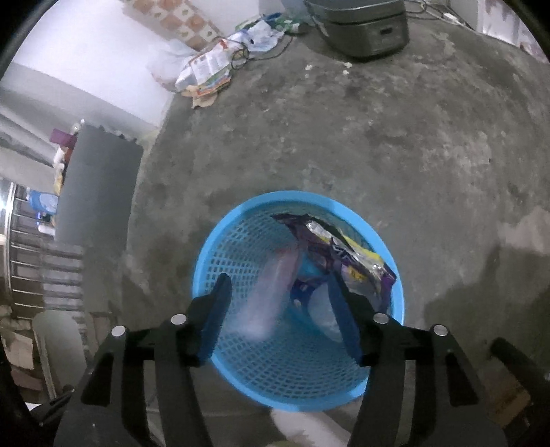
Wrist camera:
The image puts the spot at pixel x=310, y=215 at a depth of twenty-two centimetres.
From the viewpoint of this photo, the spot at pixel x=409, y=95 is thirty-six centimetres away.
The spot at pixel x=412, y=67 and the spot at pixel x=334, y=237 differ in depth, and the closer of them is the spot at pixel x=334, y=237.
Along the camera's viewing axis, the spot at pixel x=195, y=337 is seven centimetres out.
